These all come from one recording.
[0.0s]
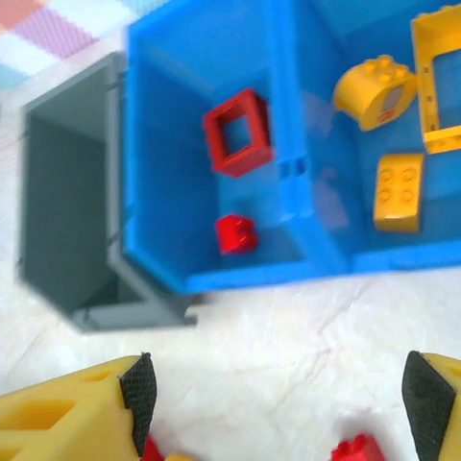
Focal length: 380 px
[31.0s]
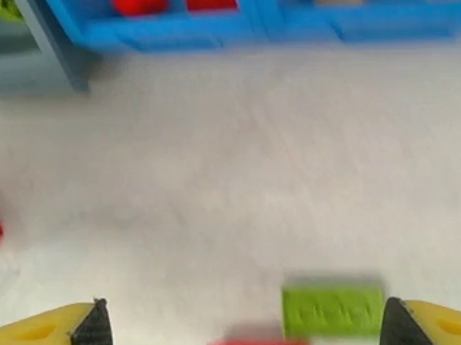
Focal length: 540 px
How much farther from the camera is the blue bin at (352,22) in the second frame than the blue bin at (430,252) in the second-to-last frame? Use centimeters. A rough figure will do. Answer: 8 cm
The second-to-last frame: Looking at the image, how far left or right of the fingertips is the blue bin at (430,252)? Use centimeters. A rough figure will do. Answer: 10 cm right
